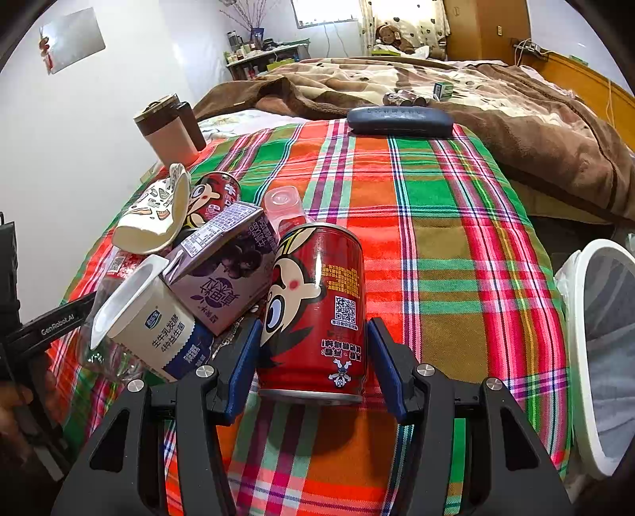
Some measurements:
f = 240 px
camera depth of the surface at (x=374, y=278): 0.154 meters.
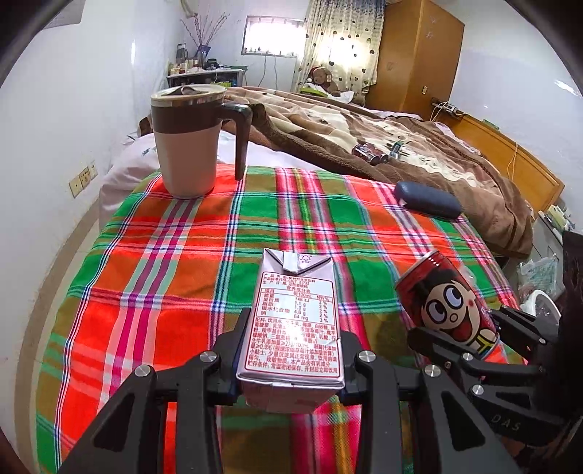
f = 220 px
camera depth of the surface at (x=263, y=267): 0.102 meters.
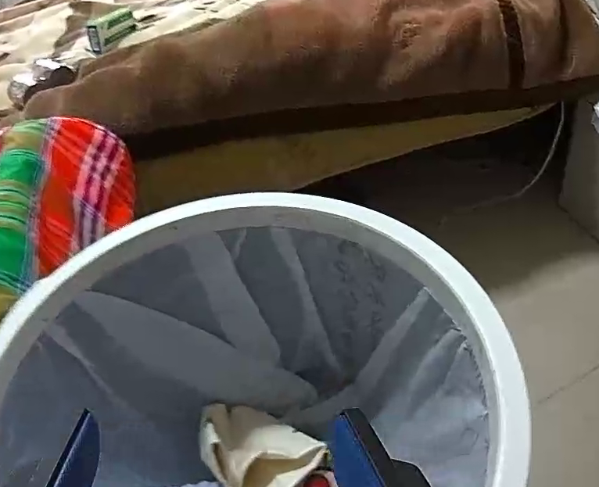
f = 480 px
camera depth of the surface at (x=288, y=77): 0.615 meters.
